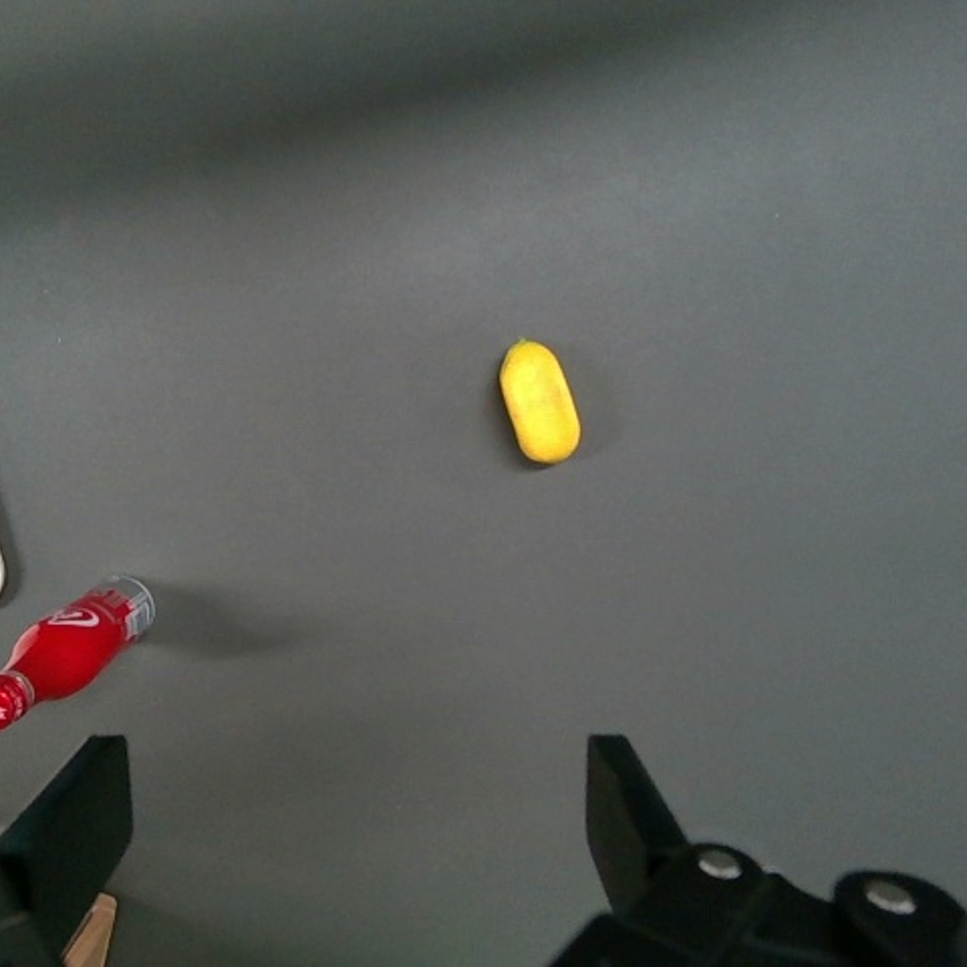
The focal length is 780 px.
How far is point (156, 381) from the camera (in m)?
0.580
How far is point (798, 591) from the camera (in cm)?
59.7
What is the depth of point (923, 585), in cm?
59.6
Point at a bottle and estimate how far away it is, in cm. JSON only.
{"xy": [69, 645], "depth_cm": 49.3}
